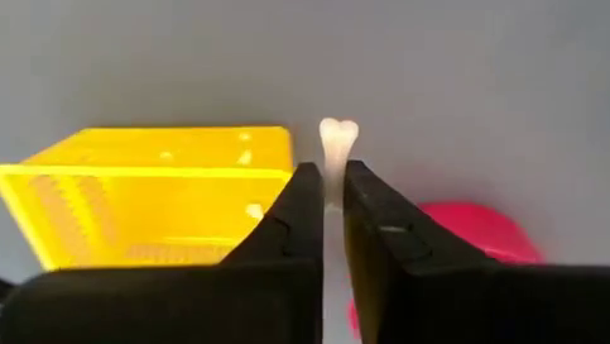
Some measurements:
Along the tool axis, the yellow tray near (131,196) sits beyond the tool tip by 14 cm.
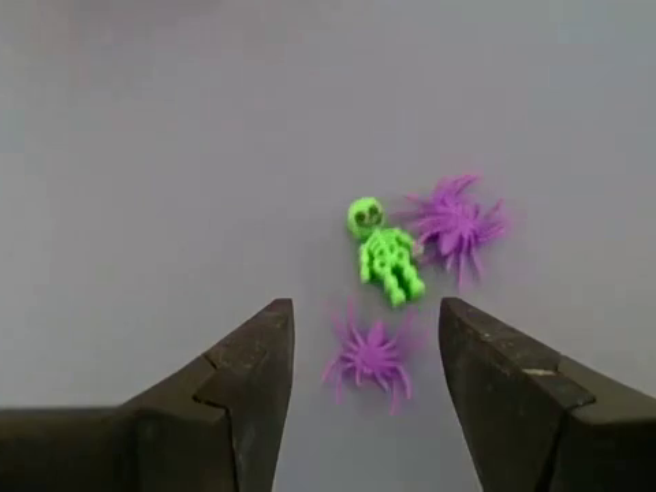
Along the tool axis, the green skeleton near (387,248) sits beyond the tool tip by 3 cm.
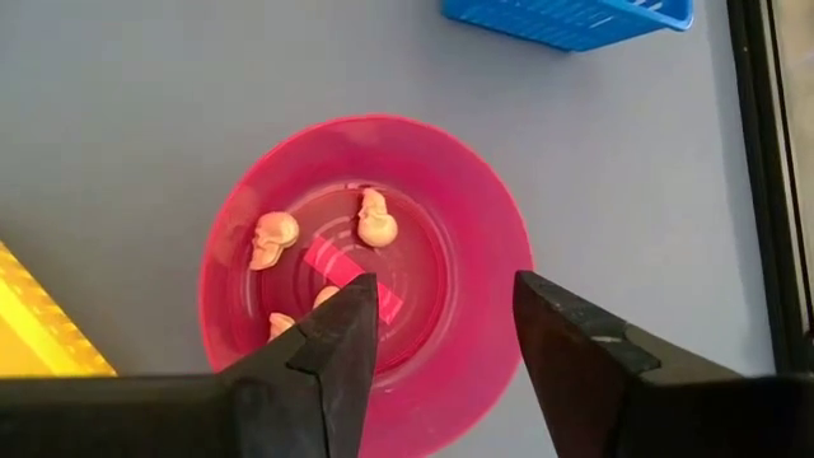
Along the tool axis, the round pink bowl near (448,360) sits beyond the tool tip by 5 cm.
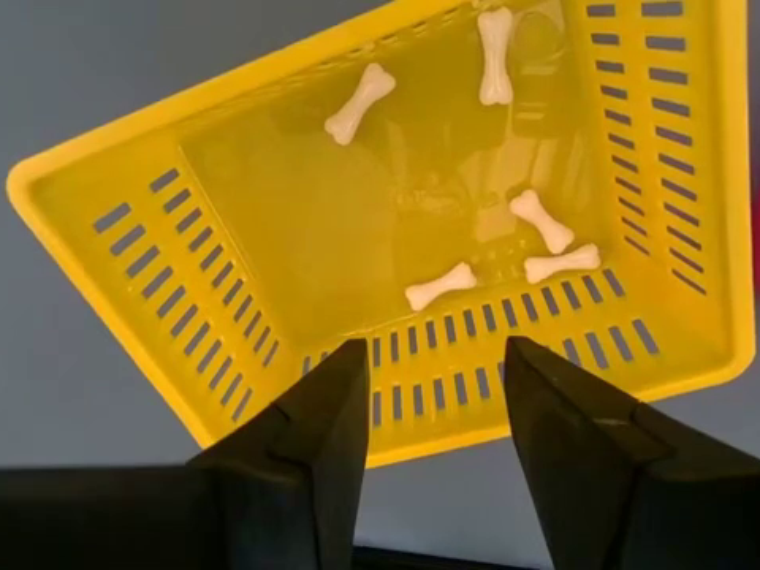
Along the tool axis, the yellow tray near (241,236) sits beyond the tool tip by 8 cm.
